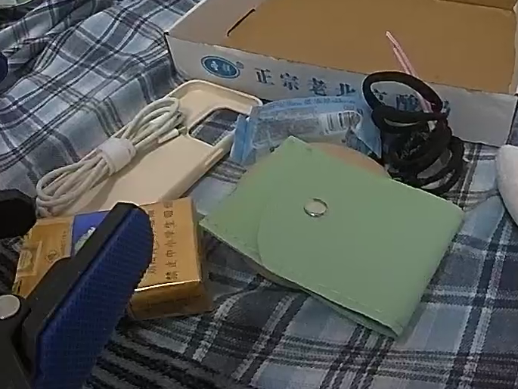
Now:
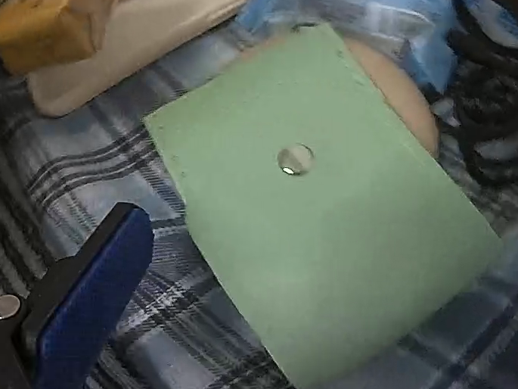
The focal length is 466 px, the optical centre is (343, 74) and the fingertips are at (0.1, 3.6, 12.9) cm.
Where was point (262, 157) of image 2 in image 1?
[293, 214]
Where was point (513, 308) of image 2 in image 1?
[491, 254]
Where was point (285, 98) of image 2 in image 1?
[292, 181]
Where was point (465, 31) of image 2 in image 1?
[382, 114]
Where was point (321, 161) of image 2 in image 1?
[332, 205]
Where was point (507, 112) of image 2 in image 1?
[425, 147]
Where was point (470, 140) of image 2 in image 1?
[412, 173]
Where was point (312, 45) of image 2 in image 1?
[291, 151]
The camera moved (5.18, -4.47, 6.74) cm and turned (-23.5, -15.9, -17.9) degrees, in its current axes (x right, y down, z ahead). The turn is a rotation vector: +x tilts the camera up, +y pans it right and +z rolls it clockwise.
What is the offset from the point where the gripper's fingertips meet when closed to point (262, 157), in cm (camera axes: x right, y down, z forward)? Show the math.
Same point in image 1: (293, 214)
Lens distortion: small
Corrected for the turn = (293, 214) rotated by (23.5, 15.9, 17.9) degrees = (413, 19)
Parallax in x = 413 − 262 = 151 px
Pixels from centre = 413 − 343 = 70 px
Depth = (focal length × move right − pixels from centre × move ahead) / parallax = (466 × 5.18 − 70 × 6.74) / 151 = (2413.88 − 471.8) / 151 = 1942.08 / 151 = 12.9 cm
Right of the camera = (x − centre x) × depth / focal length = (262 − 343) × 12.9 / 466 = -2.2 cm
Down from the camera = (y − centre y) × depth / focal length = (157 − 74) × 12.9 / 466 = 2.3 cm
From the fingertips = (right, down, depth) − fingertips = (-2.2, 2.3, 12.9) − (0.1, 3.6, 12.9) = (-2.3, -1.3, 0.0) cm
Is that point where the fingertips would close? maybe
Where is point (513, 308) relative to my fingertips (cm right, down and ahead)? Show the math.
Same point in image 1: (491, 254)
Lens distortion: large, but it has little effect on this depth
Corrected for the turn = (491, 254) rotated by (23.5, 15.9, 17.9) degrees = (591, 123)
Parallax in y = 123 − 308 = -185 px
Pixels from centre = 123 − 74 = 49 px
Depth = (focal length × move down − pixels from centre × move ahead) / parallax = (466 × (-4.47) − 49 × 6.74) / (-185) = (-2083.02 − 330.26) / (-185) = -2413.28 / (-185) = 13.0 cm
Right of the camera ≈ 5.5 cm
Down from the camera ≈ 7.6 cm
From the fingertips = (right, down, depth) − fingertips = (5.5, 7.6, 13.0) − (0.1, 3.6, 12.9) = (5.4, 4.0, 0.1) cm
Is that point where the fingertips would close? no
